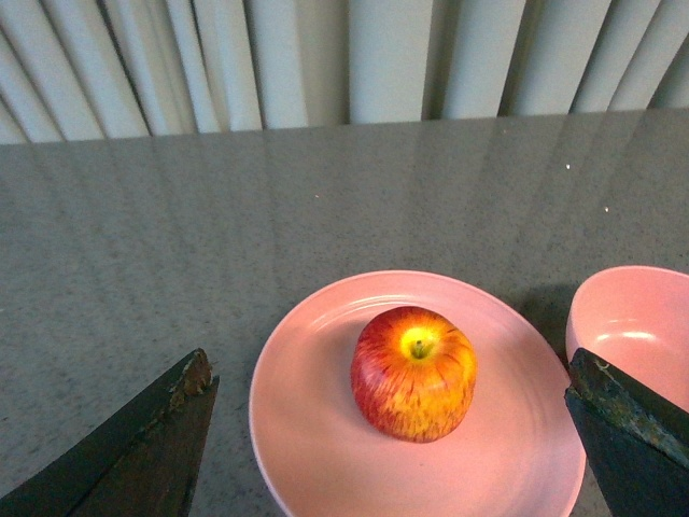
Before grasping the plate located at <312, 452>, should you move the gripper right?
no
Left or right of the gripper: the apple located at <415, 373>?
right
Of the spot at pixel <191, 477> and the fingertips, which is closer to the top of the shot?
the fingertips
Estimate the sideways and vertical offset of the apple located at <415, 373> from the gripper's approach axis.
right 0.028m / down 0.089m
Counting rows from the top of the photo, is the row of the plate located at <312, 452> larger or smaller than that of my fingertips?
larger
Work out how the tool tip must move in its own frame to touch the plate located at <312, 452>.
left 0.027m / down 0.150m / forward 0.084m
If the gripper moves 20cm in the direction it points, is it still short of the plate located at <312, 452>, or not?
no
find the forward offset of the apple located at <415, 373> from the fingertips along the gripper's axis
0.085m
